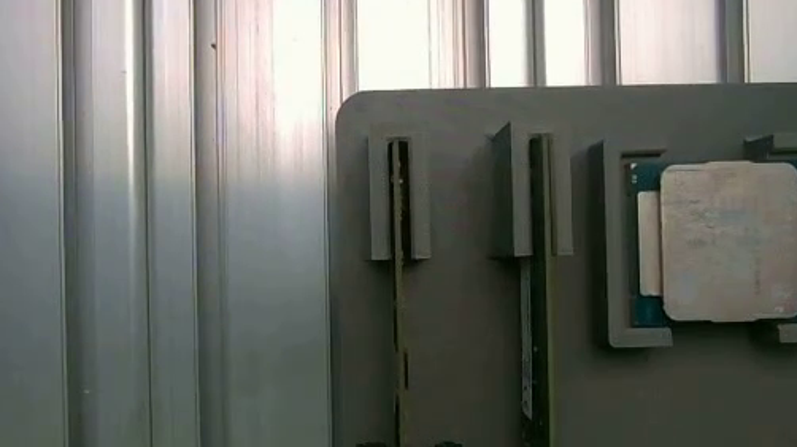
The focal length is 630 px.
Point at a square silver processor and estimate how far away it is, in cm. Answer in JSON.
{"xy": [734, 251], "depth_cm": 16.8}
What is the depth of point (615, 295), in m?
0.171
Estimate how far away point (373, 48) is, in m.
0.189
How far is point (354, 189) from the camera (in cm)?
18.3
